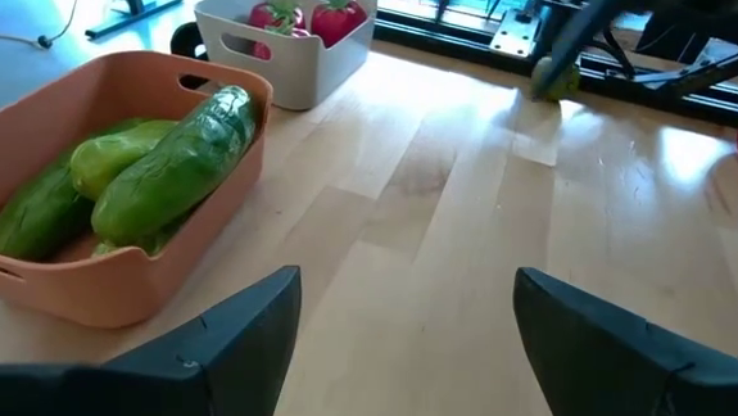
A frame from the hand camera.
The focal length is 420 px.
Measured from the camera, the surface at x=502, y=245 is 324 mm away.
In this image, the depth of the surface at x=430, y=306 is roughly 279 mm.
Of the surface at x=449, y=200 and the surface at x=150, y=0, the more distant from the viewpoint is the surface at x=150, y=0.
